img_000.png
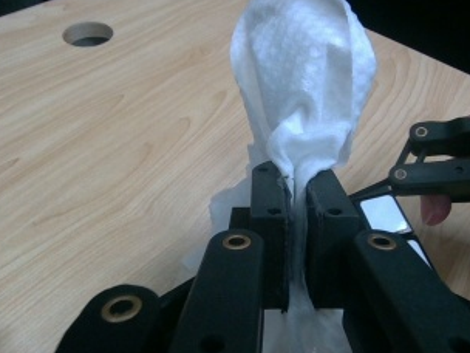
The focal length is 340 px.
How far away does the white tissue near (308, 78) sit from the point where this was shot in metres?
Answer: That's 0.097 m.
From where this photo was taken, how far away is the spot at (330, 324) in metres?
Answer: It's about 0.081 m away.
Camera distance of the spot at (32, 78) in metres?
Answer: It's 0.316 m away.
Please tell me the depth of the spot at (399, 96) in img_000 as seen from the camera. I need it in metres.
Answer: Looks like 0.334 m.
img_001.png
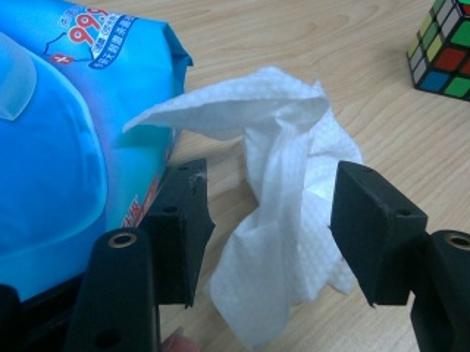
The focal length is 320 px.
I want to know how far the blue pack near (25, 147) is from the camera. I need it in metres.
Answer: Roughly 0.093 m from the viewpoint.
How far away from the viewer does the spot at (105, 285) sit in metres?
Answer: Looks like 0.057 m.
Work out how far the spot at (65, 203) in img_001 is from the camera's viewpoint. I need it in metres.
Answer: About 0.092 m from the camera.
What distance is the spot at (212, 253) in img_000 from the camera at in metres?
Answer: It's about 0.068 m away.
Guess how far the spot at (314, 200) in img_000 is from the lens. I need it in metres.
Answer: That's 0.082 m.
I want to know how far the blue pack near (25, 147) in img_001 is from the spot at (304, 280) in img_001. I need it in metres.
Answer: Roughly 0.105 m in a straight line.
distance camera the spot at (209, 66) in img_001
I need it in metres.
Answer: Roughly 0.228 m from the viewpoint.
